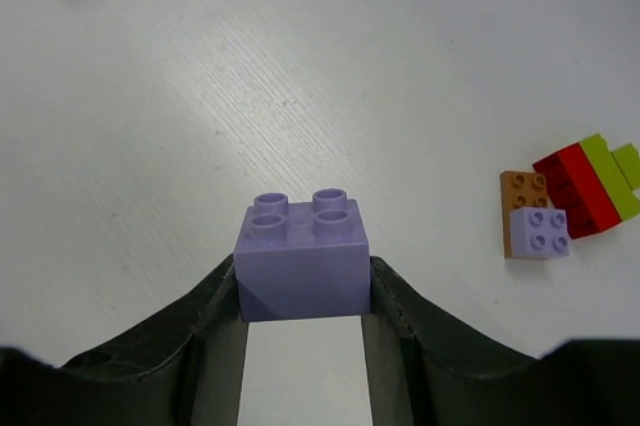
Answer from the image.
Quick one: tapping the orange-brown lego @ (522, 187) to move it nearer the lilac brick @ (301, 253). right or left side, as seen in the image?
Answer:
right
Is it correct to say that the orange-brown lego @ (522, 187) sits farther from the camera than the lilac brick @ (301, 253)?
Answer:
yes
If this image were displayed mirrored, would the orange-brown lego @ (522, 187) show up on the right or left half?
Answer:
left
If the picture were gradually cropped from its right side, which of the lilac brick @ (301, 253) or the red lego @ (577, 191) would survive longer?
Answer:
the lilac brick
Viewed in portrait after a clockwise quarter-turn, does the small green brick @ (629, 206) lie toward the top or bottom?
Answer:
bottom
